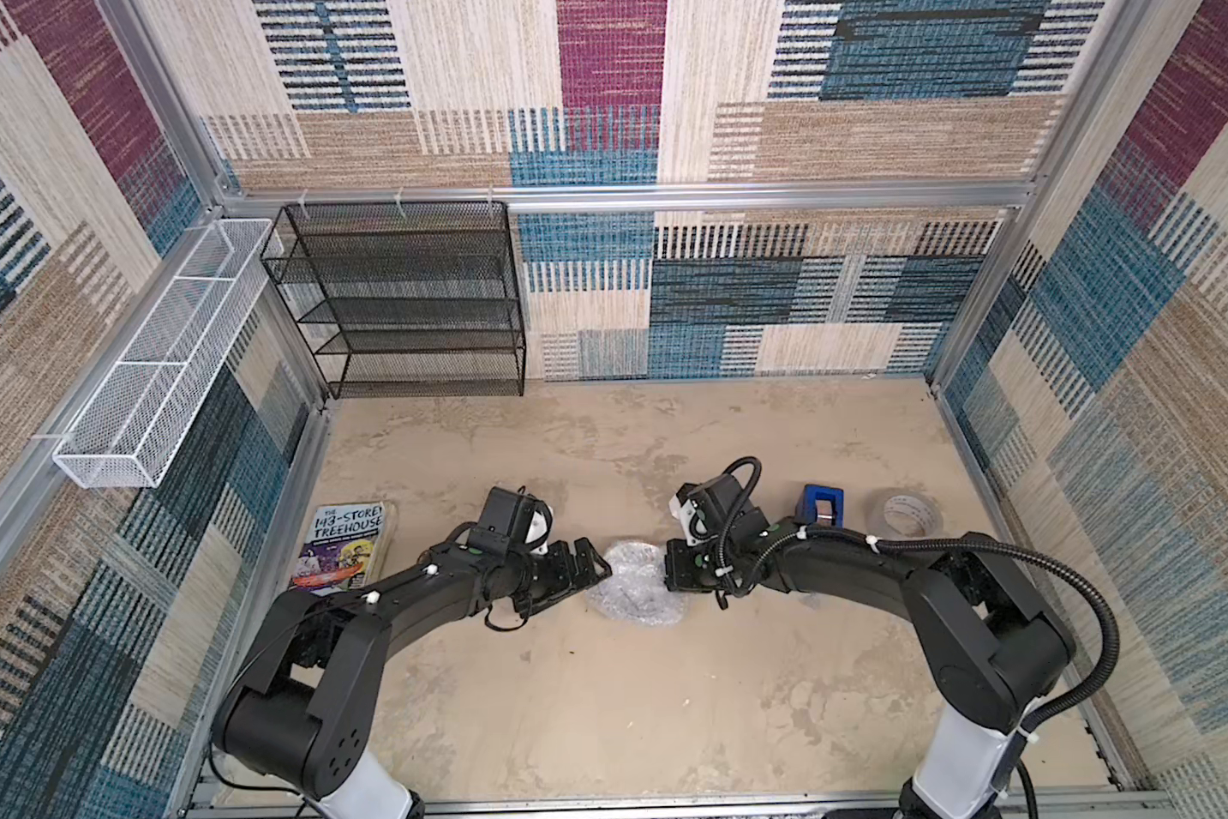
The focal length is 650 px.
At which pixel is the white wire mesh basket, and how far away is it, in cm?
(140, 417), 72.9 cm
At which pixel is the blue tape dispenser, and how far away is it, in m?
(809, 496), 0.999 m
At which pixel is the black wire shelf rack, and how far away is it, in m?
(385, 298), 1.121 m
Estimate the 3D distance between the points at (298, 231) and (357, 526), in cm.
45.2
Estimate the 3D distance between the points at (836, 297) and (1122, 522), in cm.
53.7
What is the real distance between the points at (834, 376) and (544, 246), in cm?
61.9
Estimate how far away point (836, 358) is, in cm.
125.2
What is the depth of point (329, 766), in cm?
45.5
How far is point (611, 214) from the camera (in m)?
1.006
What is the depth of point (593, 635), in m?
0.913
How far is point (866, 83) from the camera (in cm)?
85.4
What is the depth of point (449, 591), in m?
0.619
